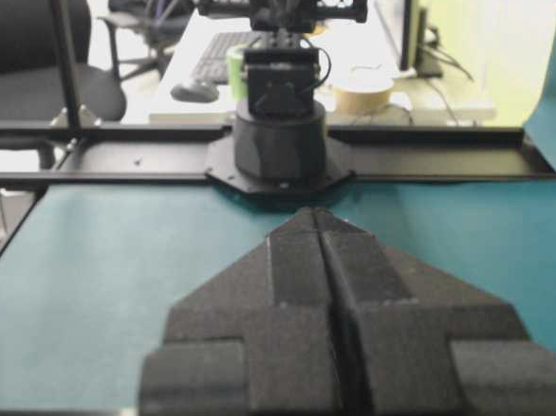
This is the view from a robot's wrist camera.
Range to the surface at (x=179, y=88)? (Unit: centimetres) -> 102.5 centimetres
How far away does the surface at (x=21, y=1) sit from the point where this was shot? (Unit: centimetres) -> 174.8 centimetres
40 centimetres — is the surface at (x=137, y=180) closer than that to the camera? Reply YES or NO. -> NO
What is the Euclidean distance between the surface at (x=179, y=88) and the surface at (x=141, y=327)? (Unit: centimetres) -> 64.5 centimetres
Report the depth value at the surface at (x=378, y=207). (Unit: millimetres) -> 601 millimetres
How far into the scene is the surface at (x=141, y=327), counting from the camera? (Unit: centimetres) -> 45.1 centimetres
